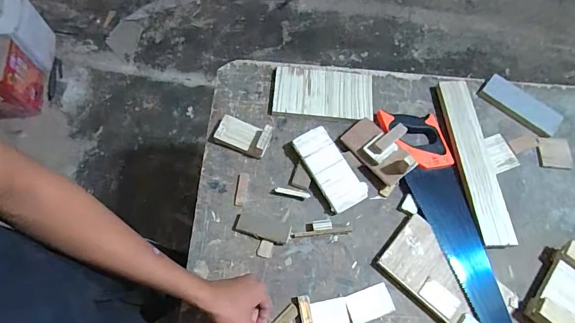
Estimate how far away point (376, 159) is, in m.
0.642
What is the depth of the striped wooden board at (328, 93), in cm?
73.8
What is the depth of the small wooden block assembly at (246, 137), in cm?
68.0
